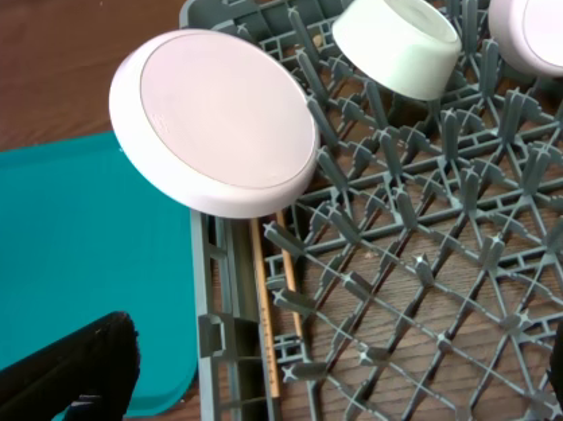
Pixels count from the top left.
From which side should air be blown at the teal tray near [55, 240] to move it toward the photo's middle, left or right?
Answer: left
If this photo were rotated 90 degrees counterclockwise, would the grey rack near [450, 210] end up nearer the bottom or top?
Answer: top
